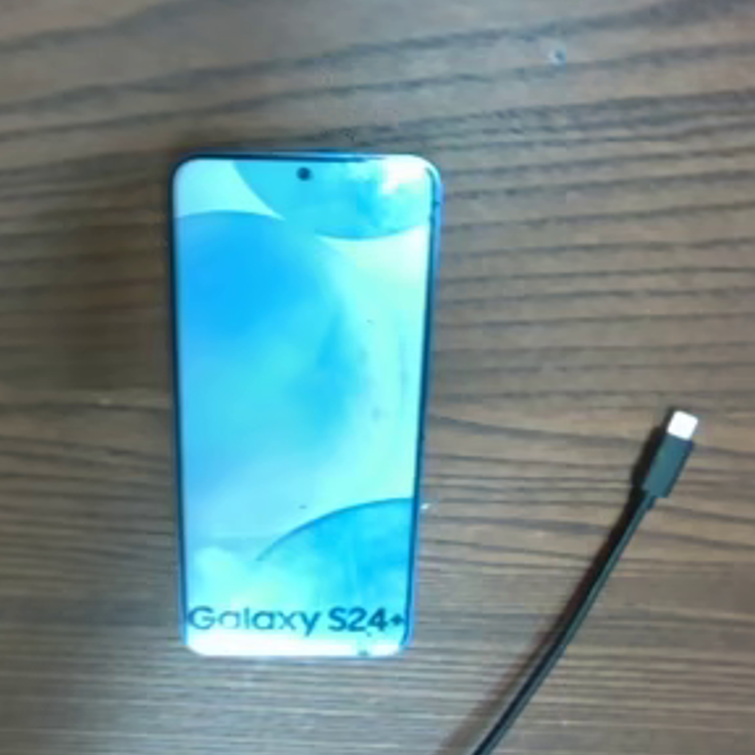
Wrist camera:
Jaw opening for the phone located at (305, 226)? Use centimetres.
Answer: 7.4 cm
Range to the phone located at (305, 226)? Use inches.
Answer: 9.4 in
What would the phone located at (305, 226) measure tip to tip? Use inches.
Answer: 6.1 in
